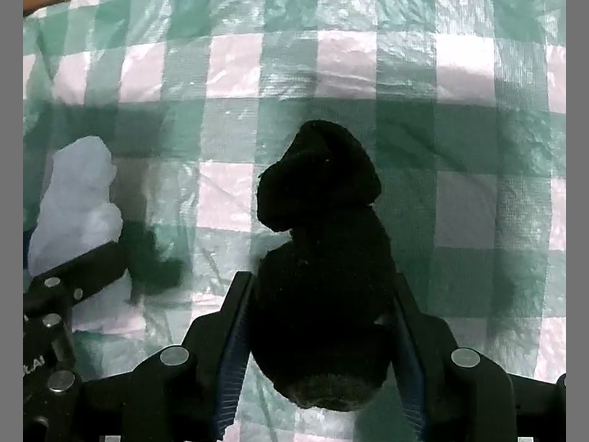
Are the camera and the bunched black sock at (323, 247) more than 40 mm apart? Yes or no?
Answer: Yes
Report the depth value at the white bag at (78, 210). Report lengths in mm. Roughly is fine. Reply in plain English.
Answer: The z-distance from the camera to the white bag at (78, 210) is 166 mm.
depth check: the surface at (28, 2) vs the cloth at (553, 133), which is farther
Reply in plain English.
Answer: Of the surface at (28, 2) and the cloth at (553, 133), the one sitting further away is the surface at (28, 2).
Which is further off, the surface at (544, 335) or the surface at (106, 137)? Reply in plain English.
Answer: Of the surface at (544, 335) and the surface at (106, 137), the one farther from the camera is the surface at (106, 137).
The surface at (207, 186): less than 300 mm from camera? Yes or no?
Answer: Yes
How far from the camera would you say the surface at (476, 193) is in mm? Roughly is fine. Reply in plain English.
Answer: Relative to the camera, the surface at (476, 193) sits at a depth of 168 mm.
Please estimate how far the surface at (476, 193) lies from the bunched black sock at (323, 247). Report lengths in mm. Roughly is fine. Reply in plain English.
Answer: The surface at (476, 193) and the bunched black sock at (323, 247) are 104 mm apart.
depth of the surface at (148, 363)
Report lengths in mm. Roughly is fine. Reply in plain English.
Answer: The distance between the lens and the surface at (148, 363) is 78 mm.
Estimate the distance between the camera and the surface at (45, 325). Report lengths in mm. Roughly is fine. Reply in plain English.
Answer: Seen from the camera, the surface at (45, 325) lies at a depth of 108 mm.
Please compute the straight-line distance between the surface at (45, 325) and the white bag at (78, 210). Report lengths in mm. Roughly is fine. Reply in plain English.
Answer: The distance from the surface at (45, 325) to the white bag at (78, 210) is 73 mm.
